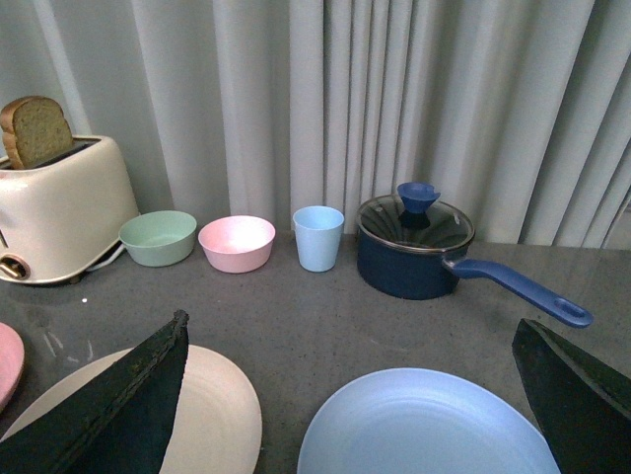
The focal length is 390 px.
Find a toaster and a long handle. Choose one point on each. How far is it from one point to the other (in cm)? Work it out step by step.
Toaster: at (64, 207), depth ≈ 52.2 cm
Long handle: at (544, 298), depth ≈ 41.8 cm
Gap in the image plane ≈ 59.2 cm
Depth gap = 52.2 - 41.8 = 10.4 cm
Total distance = √(gap in the image plane² + depth gap²) = √(59.2² + 10.4²) = 60.1 cm
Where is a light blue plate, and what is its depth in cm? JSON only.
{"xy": [397, 420], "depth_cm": 37.7}
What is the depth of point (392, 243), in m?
0.512
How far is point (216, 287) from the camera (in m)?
0.560
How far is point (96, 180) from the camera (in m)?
0.580
